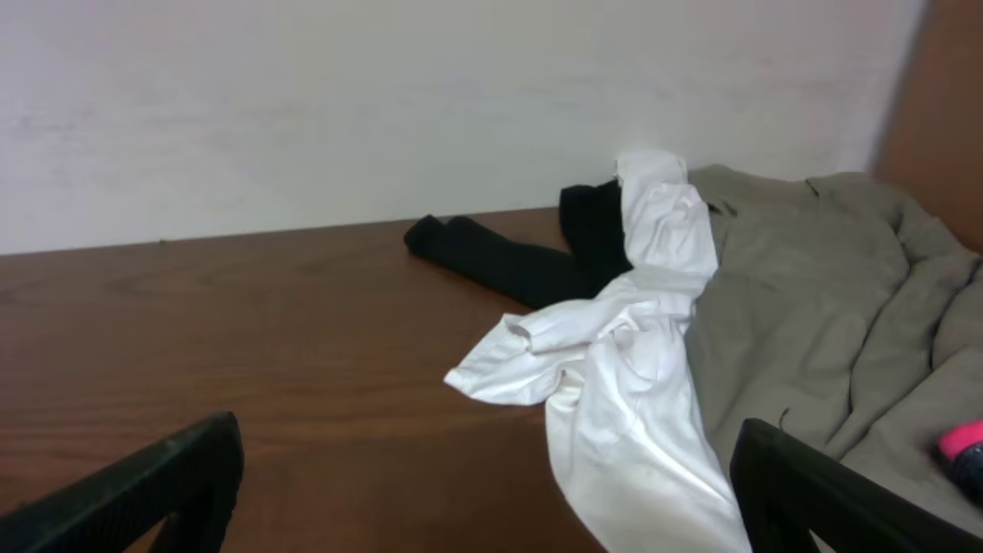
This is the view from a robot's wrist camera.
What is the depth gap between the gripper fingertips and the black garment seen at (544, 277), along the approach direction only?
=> 0.32 meters
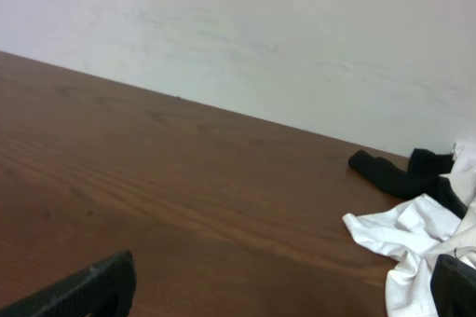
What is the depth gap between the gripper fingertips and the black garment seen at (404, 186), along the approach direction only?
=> 0.35 meters
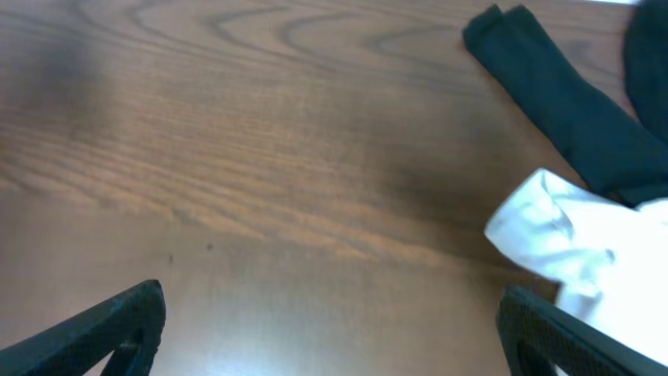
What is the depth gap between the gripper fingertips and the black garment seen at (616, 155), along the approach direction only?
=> 0.22 meters
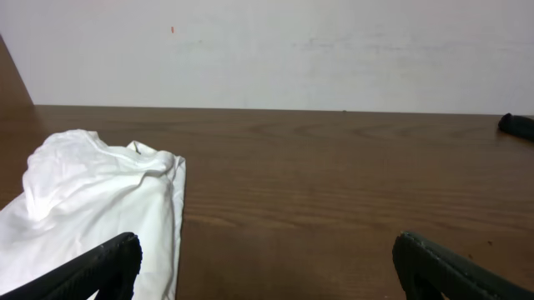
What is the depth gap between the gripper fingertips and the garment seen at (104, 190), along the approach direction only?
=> 0.18 meters
